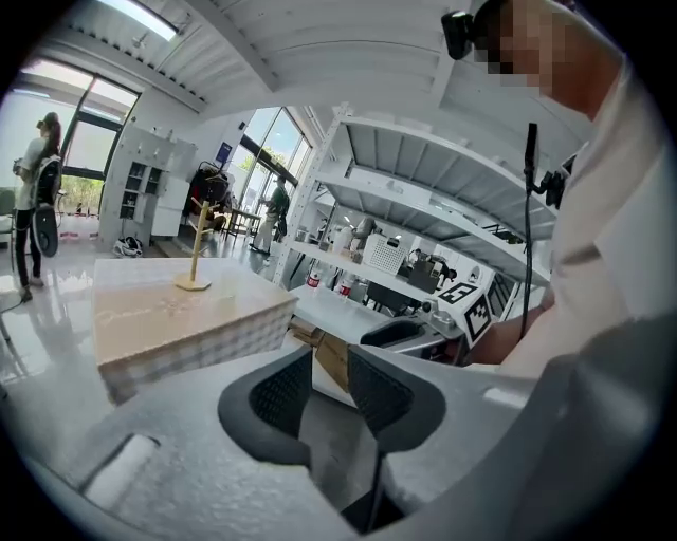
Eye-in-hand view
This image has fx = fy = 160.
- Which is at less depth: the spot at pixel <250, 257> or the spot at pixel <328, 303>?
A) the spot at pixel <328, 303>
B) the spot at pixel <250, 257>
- A) the spot at pixel <328, 303>
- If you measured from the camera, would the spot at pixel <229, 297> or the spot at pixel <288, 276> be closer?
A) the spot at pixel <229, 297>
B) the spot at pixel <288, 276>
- A) the spot at pixel <229, 297>
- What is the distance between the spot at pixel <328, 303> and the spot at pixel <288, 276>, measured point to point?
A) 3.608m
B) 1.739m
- B) 1.739m
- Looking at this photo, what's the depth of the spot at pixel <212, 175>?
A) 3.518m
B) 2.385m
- B) 2.385m
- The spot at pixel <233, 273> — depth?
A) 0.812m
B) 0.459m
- A) 0.812m
